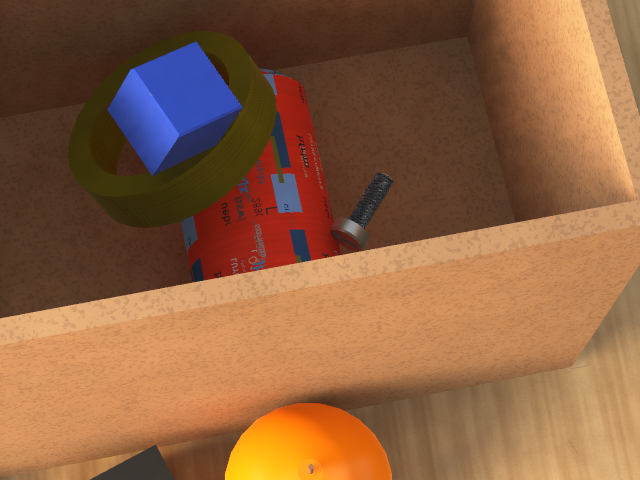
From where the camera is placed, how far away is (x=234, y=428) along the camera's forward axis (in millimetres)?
829

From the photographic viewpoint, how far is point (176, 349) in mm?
676

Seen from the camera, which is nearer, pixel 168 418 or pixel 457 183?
pixel 168 418

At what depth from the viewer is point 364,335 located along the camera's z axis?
2.345 feet

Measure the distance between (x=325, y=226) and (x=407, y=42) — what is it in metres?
0.143

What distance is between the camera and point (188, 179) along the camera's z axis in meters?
0.748

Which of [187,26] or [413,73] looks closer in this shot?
[187,26]

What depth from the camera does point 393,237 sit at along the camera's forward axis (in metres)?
0.871

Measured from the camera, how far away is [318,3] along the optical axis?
0.837m

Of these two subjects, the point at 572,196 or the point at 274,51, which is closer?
the point at 572,196

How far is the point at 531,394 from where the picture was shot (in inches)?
33.42

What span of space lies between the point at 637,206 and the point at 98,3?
0.285m

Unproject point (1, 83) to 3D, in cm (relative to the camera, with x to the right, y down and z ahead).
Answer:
(-16.1, -7.9, 84.9)

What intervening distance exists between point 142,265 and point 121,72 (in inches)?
4.16

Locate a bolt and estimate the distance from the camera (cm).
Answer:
(362,214), 80.8 cm

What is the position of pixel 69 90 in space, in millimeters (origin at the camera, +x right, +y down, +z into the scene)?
(-130, -78, 873)

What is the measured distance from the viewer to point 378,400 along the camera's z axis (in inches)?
32.92

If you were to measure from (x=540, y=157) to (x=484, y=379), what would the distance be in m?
0.121
